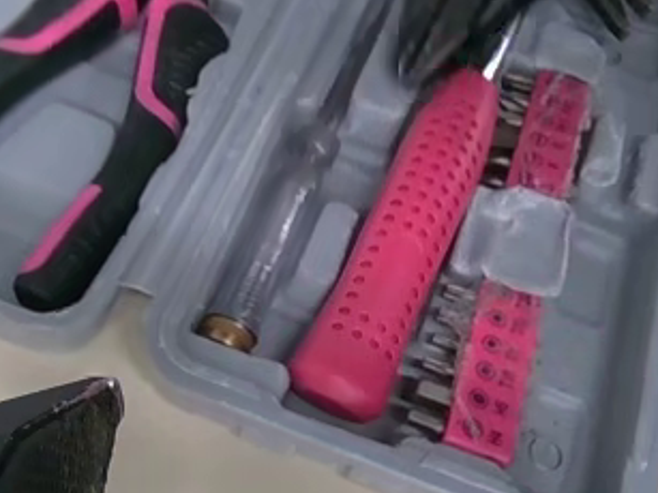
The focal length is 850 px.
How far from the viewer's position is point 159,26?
23.4 centimetres

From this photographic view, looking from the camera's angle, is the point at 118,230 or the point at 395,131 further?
the point at 395,131

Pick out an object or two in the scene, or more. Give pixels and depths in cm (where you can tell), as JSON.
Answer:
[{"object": "pink-handled driver", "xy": [404, 236], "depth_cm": 21.1}, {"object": "thin clear-handled screwdriver", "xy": [290, 215]}, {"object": "pink-and-black pliers", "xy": [166, 71], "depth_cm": 22.8}]

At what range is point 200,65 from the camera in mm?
235

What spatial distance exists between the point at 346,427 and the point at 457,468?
27 millimetres

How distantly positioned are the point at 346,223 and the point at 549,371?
6.4 cm

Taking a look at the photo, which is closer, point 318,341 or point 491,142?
point 318,341

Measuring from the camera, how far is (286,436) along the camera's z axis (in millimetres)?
178

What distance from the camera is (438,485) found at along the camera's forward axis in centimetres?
17.6

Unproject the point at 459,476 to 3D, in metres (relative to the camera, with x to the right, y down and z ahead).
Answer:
(0.029, 0.050, 0.178)

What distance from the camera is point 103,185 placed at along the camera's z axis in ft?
0.68

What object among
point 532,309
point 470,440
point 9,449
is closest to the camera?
point 9,449

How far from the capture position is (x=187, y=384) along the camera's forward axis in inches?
7.02

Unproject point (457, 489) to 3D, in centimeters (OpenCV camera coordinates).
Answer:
(2.8, 5.2, 17.6)

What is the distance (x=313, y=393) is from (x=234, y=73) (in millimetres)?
94

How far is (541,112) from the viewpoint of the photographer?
0.821 ft

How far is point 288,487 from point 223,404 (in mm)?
26

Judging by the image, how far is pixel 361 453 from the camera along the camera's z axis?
17.6 cm
